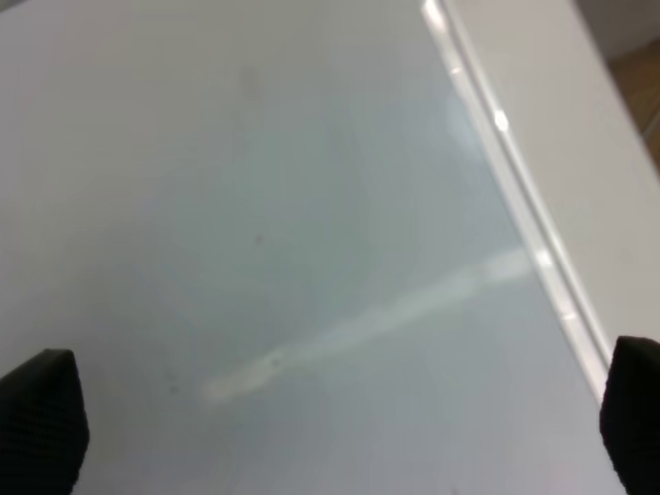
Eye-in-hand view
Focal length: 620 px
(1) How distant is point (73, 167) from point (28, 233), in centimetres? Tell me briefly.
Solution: Measured point to point, point (28, 233) and point (73, 167) are 4.8 centimetres apart.
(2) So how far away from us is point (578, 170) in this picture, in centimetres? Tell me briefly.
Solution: In camera coordinates, point (578, 170) has a depth of 34.4 centimetres.
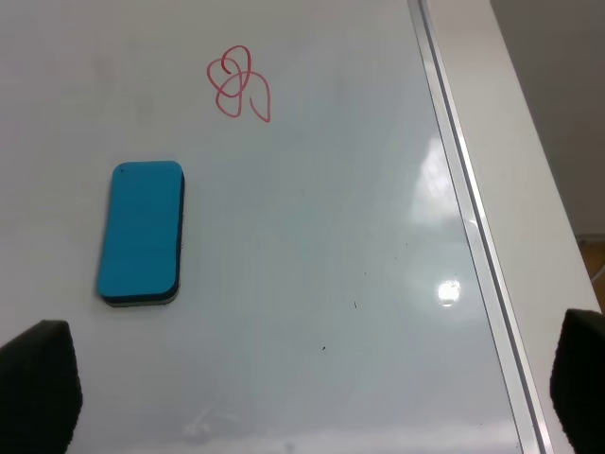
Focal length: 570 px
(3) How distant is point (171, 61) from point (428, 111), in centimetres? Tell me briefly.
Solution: Measured point to point, point (428, 111) and point (171, 61) are 23.1 centimetres apart.
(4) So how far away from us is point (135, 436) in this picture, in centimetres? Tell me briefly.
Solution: In camera coordinates, point (135, 436) has a depth of 32.8 centimetres.
